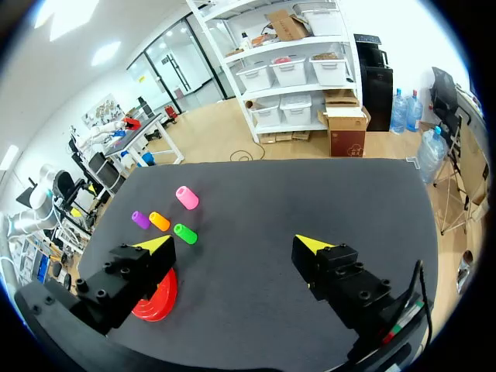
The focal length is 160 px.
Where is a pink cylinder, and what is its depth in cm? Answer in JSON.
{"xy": [190, 201], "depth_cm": 39.8}
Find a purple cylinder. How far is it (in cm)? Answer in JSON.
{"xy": [138, 217], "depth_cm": 40.1}
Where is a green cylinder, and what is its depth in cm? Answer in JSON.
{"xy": [188, 235], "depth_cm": 32.4}
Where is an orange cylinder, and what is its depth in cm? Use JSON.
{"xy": [163, 224], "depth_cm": 38.3}
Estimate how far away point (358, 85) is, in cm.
96.0
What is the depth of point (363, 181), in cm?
27.2
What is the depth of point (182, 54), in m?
3.001
